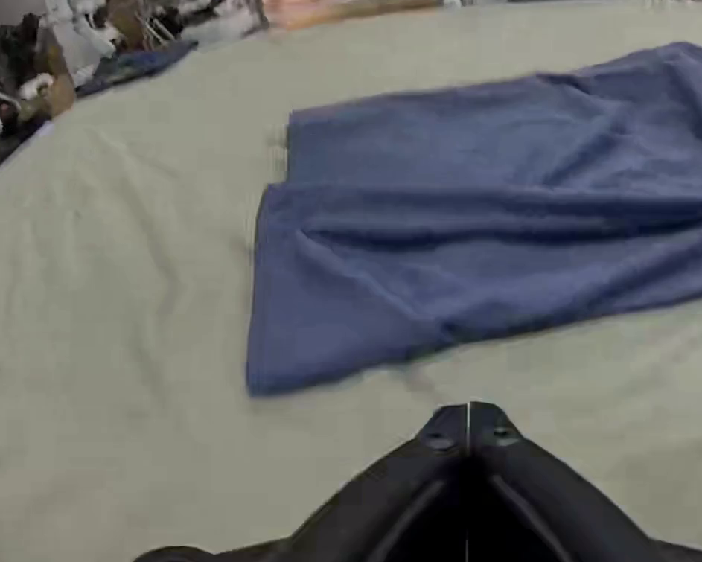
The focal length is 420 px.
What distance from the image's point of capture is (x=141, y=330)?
0.282 meters

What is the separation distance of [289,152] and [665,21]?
77.7cm

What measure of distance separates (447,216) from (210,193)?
0.766ft

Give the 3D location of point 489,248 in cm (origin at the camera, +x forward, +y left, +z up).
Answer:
(24.7, -8.4, 1.9)

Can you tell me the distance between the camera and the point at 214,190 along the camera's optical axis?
0.390m

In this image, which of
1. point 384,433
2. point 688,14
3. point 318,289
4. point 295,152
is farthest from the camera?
point 688,14

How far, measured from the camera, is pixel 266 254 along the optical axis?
0.294 metres

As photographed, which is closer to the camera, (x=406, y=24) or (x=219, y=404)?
(x=219, y=404)

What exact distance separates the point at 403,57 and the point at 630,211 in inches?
18.44

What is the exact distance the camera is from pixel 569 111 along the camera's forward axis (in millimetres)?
334

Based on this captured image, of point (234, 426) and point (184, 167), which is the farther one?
point (184, 167)

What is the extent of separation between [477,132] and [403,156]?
72 mm

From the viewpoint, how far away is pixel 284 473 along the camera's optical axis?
195 millimetres

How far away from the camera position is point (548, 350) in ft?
0.654

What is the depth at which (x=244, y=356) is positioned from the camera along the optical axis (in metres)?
0.249

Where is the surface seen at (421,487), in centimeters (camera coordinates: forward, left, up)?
(8.7, -1.3, -4.6)

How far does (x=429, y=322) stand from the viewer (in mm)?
220

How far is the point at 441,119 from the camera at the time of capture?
0.373 meters

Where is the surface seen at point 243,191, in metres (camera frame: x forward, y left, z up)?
(0.377, 0.100, 0.078)

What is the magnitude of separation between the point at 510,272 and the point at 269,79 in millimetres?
535

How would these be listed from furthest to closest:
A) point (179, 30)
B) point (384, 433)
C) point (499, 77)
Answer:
point (179, 30), point (499, 77), point (384, 433)

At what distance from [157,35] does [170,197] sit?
14.602ft

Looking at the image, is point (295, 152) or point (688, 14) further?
point (688, 14)
